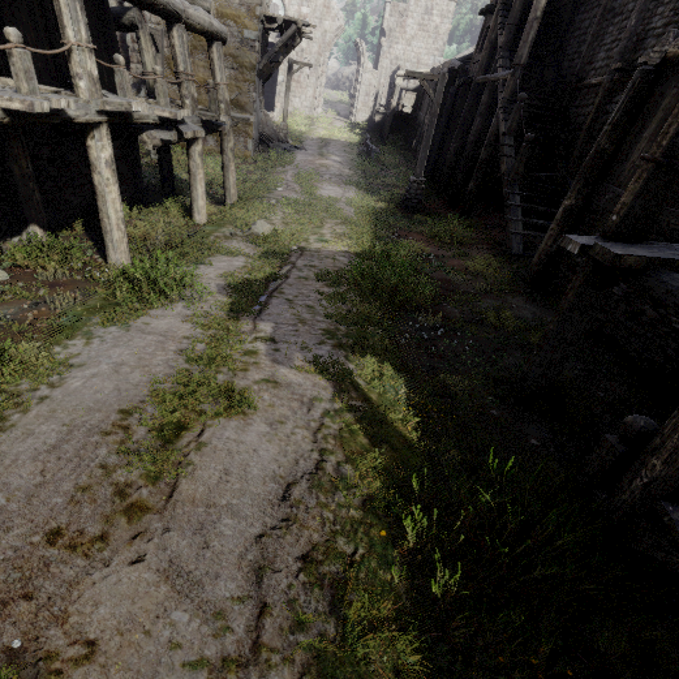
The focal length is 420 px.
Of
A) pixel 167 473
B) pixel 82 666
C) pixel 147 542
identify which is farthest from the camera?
pixel 167 473

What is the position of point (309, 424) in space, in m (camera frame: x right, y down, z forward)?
(-0.33, 0.92, 4.48)

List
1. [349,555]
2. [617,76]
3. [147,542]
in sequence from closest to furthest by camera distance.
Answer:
[147,542], [349,555], [617,76]

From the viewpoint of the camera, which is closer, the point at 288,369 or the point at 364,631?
the point at 364,631

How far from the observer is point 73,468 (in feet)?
11.2

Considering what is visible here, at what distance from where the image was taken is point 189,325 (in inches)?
239

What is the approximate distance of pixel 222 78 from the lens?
40.4 feet

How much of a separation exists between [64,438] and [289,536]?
2.27 m

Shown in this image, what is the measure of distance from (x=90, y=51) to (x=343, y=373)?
660cm

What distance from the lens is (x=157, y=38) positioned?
59.6 feet

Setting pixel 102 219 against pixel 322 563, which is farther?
pixel 102 219

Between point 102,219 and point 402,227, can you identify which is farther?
point 402,227

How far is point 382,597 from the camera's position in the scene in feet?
9.99

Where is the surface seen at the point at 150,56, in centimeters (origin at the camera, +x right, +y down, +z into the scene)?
(-568, -847, 1243)

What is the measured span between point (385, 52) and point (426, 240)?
36207 millimetres

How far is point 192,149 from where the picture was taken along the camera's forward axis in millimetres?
11009

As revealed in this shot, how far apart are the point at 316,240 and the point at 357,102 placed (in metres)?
37.5

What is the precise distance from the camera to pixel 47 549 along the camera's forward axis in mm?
2818

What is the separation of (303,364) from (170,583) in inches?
126

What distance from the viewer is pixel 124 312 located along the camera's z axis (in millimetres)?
6019

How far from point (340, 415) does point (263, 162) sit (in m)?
19.9

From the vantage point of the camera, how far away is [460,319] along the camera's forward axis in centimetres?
818

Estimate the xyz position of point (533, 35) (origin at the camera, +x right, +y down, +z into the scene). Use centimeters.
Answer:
(652, -1024, 1480)
